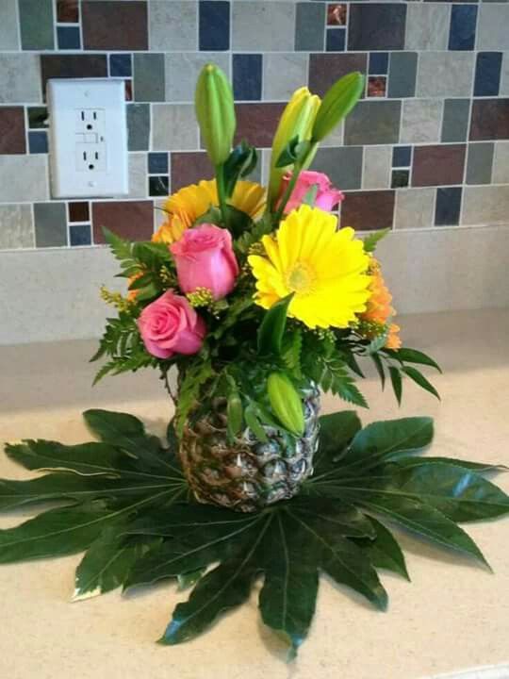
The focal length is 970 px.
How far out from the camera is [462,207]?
1.27 meters

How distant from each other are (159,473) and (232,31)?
55 cm

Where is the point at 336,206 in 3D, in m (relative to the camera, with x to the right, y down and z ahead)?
(0.10, -0.17, 1.22)

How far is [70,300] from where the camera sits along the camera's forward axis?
1.16 metres

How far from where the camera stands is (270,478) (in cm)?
76

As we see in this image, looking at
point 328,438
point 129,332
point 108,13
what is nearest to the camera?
point 129,332

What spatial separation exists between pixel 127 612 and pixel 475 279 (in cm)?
79

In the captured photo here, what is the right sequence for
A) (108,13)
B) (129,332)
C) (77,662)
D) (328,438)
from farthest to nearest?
(108,13), (328,438), (129,332), (77,662)

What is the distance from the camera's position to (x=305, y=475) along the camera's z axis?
0.79m

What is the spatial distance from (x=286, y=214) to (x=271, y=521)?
24cm

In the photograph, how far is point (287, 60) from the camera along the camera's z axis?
44.8 inches

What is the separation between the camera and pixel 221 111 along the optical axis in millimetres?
689

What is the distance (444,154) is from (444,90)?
0.08 m

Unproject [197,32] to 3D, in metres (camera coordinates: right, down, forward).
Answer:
(-0.06, -0.35, 1.10)

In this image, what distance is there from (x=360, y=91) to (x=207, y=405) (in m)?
0.26

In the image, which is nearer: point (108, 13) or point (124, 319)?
point (124, 319)

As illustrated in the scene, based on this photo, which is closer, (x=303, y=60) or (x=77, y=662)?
(x=77, y=662)

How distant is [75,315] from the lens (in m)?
1.17

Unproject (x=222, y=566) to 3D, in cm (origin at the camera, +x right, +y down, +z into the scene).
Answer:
(-2, 16, 70)

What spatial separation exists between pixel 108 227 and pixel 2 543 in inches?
20.1

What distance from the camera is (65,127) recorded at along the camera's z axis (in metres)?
1.08

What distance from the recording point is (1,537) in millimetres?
731
